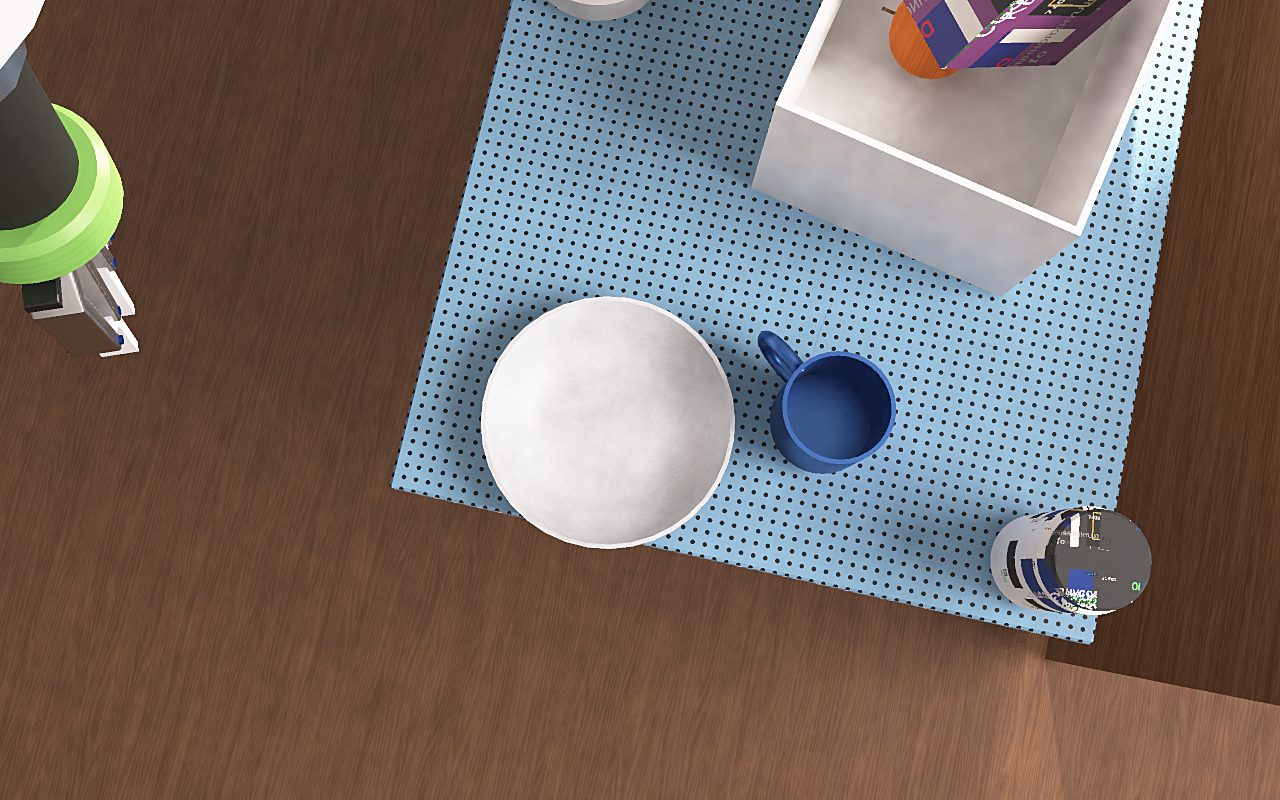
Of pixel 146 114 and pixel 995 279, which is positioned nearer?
pixel 995 279

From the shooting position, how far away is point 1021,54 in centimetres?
88.5

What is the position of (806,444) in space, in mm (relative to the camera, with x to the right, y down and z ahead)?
(119, 32, 928)

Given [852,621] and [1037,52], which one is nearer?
[1037,52]

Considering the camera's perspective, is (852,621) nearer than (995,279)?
No

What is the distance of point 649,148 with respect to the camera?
96.1cm

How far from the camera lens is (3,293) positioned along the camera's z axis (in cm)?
177.4

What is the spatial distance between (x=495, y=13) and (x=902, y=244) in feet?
3.527

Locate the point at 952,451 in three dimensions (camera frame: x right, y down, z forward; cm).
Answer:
(22.5, 3.7, 93.1)

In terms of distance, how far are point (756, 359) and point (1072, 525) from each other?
0.841 ft

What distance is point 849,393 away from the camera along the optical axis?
933 mm

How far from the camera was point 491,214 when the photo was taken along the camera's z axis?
0.954 metres

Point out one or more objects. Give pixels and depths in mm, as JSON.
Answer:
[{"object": "bowl", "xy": [607, 422], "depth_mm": 929}, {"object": "jar", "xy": [1071, 561], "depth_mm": 789}]

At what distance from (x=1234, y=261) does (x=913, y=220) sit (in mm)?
681

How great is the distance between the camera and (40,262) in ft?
1.658

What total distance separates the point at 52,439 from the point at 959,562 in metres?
1.315

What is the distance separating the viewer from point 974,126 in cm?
96.1

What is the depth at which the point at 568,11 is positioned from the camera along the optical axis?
0.966 meters
